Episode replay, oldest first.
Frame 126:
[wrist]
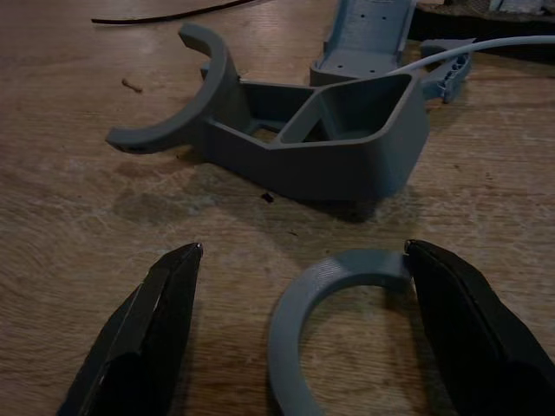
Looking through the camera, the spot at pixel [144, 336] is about 0.066 m away.
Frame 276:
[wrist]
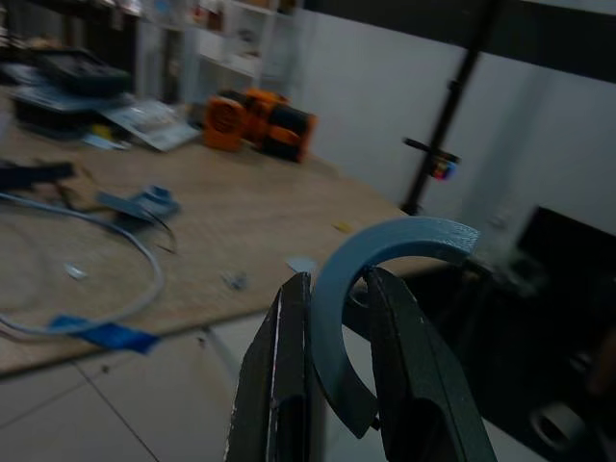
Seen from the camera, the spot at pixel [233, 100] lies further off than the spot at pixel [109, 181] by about 0.199 m.
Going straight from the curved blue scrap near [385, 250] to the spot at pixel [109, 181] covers 0.466 m.
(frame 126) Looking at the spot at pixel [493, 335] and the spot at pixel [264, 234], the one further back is the spot at pixel [264, 234].
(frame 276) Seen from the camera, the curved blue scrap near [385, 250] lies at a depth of 0.106 m.
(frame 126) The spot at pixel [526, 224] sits 0.122 m from the camera.
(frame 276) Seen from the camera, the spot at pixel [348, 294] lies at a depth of 0.100 m.
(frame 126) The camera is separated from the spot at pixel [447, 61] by 0.171 m.
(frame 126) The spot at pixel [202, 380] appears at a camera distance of 0.097 m.
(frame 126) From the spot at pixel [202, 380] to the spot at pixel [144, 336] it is 0.039 m.
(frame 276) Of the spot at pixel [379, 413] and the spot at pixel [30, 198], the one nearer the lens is the spot at pixel [379, 413].
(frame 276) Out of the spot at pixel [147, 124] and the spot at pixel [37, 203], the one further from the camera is the spot at pixel [147, 124].
